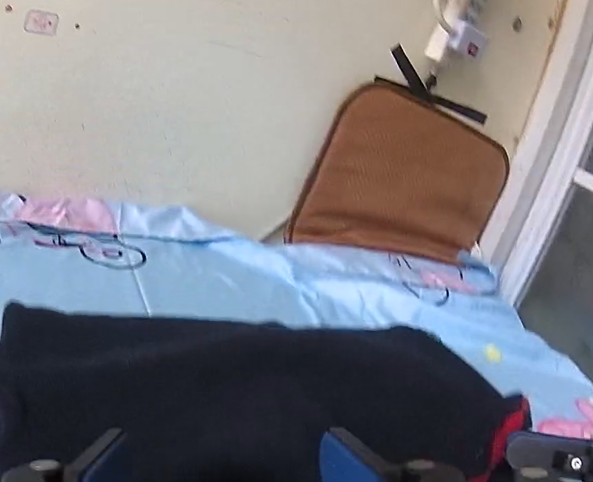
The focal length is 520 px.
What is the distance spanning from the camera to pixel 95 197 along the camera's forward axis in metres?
0.575

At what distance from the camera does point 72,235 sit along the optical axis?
51.0 centimetres

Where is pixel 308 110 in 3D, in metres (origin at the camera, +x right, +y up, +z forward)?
(0.018, 0.169, 0.652)

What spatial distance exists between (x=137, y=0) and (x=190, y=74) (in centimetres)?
11.0

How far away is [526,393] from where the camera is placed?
1.669ft

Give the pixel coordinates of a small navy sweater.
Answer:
[220,393]

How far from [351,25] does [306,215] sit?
262 mm

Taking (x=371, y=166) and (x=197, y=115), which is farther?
(x=371, y=166)

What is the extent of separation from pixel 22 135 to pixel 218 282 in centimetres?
27.6

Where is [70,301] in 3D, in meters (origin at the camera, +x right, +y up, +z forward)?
(-0.181, -0.045, 0.384)

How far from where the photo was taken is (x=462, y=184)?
798mm

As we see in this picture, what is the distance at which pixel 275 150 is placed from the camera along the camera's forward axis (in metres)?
0.656

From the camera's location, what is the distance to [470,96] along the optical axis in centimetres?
75.8

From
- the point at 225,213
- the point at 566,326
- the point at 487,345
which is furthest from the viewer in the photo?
the point at 566,326

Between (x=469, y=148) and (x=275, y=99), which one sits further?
(x=469, y=148)

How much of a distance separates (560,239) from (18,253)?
0.784 metres

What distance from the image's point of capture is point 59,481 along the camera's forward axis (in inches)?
3.48

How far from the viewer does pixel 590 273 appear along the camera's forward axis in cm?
72.8
